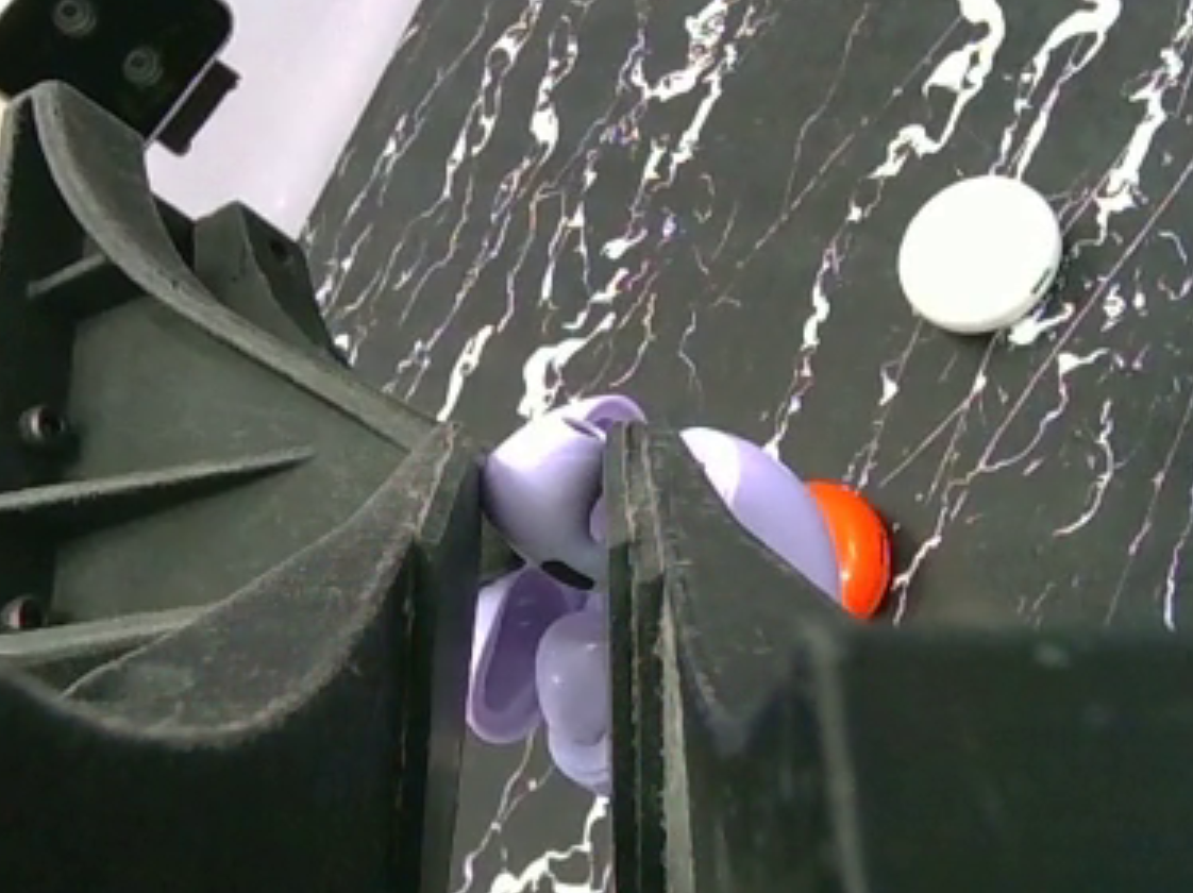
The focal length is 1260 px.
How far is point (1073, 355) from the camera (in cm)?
35.7
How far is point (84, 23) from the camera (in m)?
0.241
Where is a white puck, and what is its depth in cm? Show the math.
Position in the image: (977, 263)
Edges: (901, 255), (1060, 255)
Apparent size = 1060 - 901 = 159 px
Physical size ≈ 4.9 cm
Distance = focal length * physical size / apparent size = 1260 * 4.9 / 159 = 38.8 cm
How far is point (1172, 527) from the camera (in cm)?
31.7
